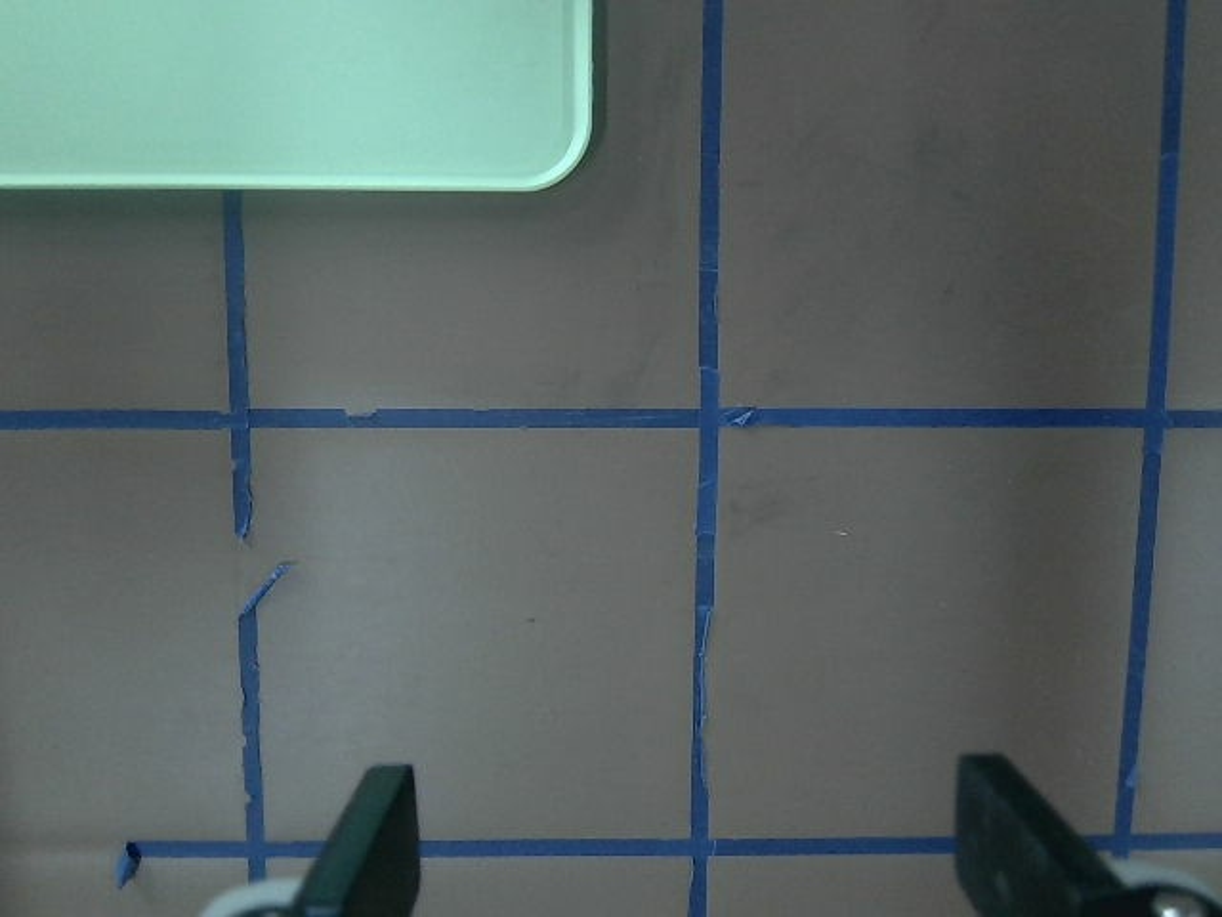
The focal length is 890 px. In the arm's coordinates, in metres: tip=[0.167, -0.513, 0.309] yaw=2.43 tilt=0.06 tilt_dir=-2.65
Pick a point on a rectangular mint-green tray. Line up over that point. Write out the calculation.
Rectangular mint-green tray: at (125, 94)
Where the gripper would land: (630, 546)
Gap right in the picture ≈ -0.242 m
Gap up in the picture ≈ 0.232 m
Picture right, in the arm's axes = (cos(yaw), sin(yaw)) = (cos(2.43), sin(2.43)) = (-0.757, 0.653)
Picture up, in the arm's axes = (-sin(yaw), cos(yaw)) = (-0.653, -0.757)
Move = gap right · picture right + gap up · picture up = -0.242 · (-0.757, 0.653) + 0.232 · (-0.653, -0.757) = (0.032, -0.334) m
Goal = tip + move = (0.167, -0.513) + (0.032, -0.334) = (0.199, -0.847) m
Length of the move = √(0.032² + (-0.334)²) = 0.336 m
Already lined up (within 0.02 m)? 0.336 ≥ 0.02, so no
